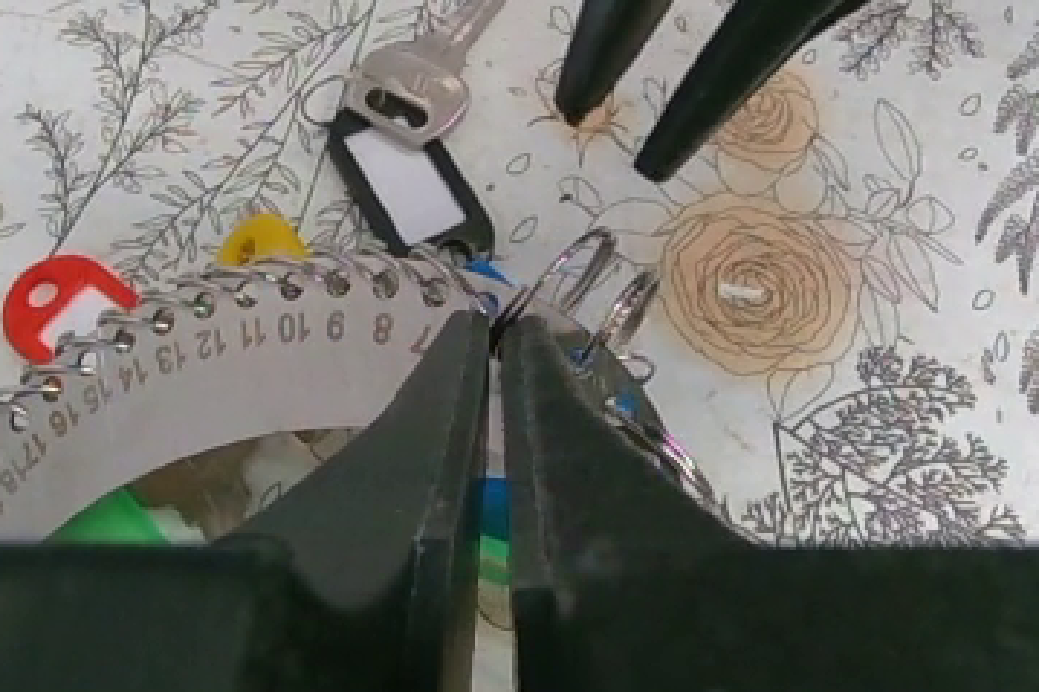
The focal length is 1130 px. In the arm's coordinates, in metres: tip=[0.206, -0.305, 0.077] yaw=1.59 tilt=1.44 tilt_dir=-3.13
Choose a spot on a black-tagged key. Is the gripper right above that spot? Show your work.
Black-tagged key: at (403, 180)
Spot straight below the gripper: (484, 486)
Offset right in the picture ~ -0.018 m
Offset up in the picture ~ 0.063 m
Picture right, in the arm's axes = (cos(yaw), sin(yaw)) = (cos(1.59), sin(1.59)) = (-0.019, 1.000)
Picture up, in the arm's axes = (-sin(yaw), cos(yaw)) = (-1.000, -0.019)
Move = offset right * picture right + offset up * picture up = -0.018 * (-0.019, 1.000) + 0.063 * (-1.000, -0.019) = (-0.063, -0.019) m
Goal = tip + move = (0.206, -0.305) + (-0.063, -0.019) = (0.143, -0.324) m
Length of the move = sqrt((-0.063)**2 + (-0.019)**2) = 0.066 m
Lined up (within 0.02 m)? 0.066 >= 0.02, so no
